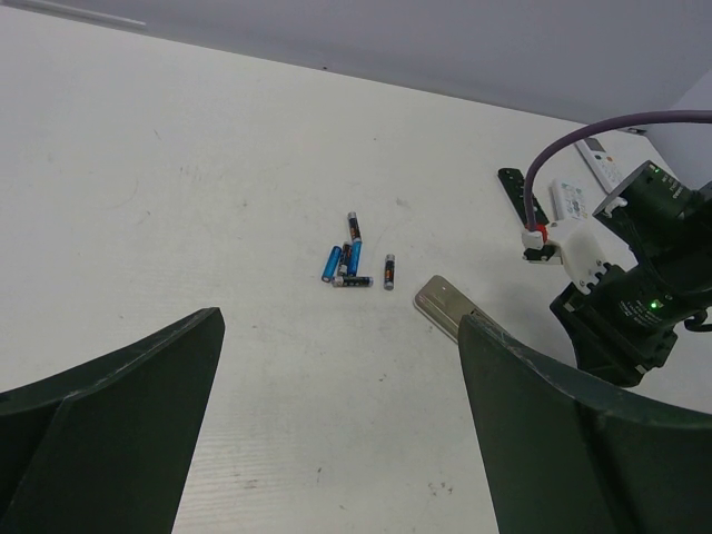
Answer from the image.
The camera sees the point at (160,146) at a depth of 48 cm.
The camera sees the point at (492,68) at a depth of 74 cm.
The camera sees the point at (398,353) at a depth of 43 cm.
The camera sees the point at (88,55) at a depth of 52 cm.
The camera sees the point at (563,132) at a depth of 78 cm.
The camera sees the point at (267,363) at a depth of 38 cm.
